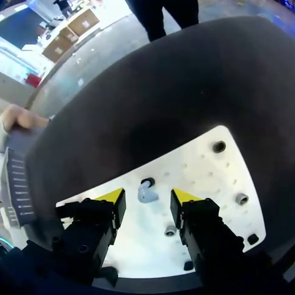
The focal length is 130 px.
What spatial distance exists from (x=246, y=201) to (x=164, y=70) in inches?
7.39

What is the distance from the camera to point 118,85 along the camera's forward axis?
0.588 ft

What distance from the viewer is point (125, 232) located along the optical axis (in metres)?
0.135

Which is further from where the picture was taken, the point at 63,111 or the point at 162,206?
the point at 63,111

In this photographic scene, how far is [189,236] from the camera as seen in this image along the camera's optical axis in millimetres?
68

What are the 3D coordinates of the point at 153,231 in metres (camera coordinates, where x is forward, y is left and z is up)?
(0.123, -0.005, -0.095)

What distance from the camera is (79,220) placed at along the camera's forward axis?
70mm

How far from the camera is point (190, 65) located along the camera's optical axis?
14.3 cm

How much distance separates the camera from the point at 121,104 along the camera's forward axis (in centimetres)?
17.0

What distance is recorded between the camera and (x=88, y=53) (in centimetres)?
152.0

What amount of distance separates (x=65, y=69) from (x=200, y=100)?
2.581 meters

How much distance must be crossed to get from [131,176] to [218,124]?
0.369ft

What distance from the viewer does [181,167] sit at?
0.409 ft

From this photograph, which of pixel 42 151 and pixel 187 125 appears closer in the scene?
pixel 187 125

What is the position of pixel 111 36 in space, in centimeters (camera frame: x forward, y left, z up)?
(141.9, 59.3, 173.8)

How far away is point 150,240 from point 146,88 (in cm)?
18.8

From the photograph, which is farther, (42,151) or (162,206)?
(42,151)
